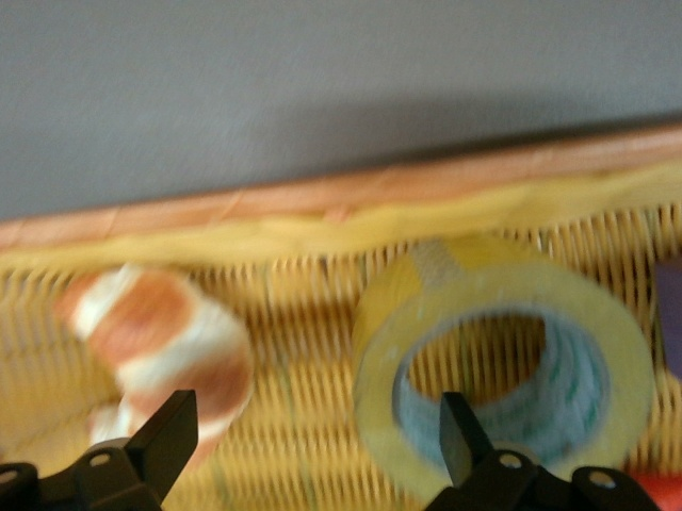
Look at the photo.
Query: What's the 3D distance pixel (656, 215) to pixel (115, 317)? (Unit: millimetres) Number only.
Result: 236
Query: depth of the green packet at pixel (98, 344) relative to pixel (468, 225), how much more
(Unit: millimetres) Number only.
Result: not in view
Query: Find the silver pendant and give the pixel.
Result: not found
